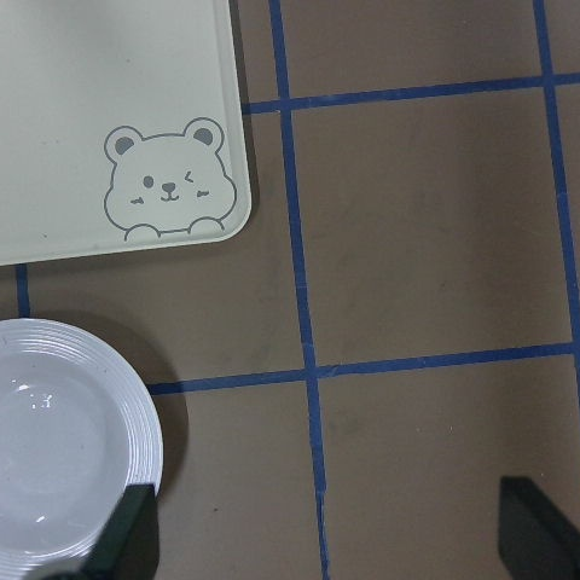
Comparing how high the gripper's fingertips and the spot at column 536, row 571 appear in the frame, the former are higher.
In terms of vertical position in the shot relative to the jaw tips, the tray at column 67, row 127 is further up.
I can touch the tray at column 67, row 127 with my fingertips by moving 8.0 inches left, 6.4 inches up and 13.9 inches forward.
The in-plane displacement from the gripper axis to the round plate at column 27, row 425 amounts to 9.2 inches left and 3.7 inches down.
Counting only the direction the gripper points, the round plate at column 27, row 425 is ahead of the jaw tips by 12.4 inches.
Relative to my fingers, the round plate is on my left.
